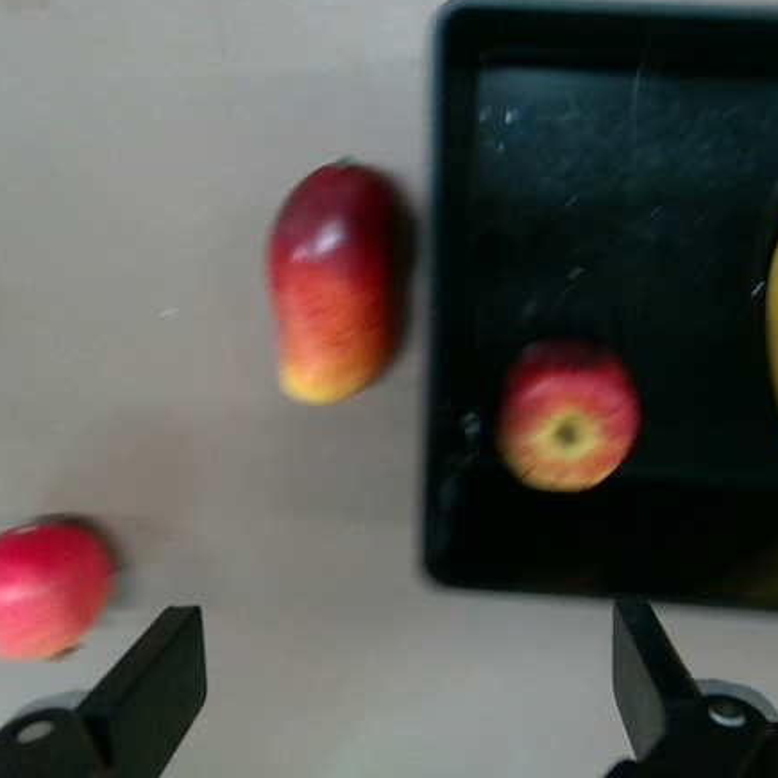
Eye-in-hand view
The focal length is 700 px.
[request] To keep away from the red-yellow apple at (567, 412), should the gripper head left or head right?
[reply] left
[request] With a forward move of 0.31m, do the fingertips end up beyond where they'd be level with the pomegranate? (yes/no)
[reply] yes
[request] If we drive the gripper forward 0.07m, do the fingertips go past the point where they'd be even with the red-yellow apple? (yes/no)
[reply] no
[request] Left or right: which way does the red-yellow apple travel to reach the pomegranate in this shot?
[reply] left
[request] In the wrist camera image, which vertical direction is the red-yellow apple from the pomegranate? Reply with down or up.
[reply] up
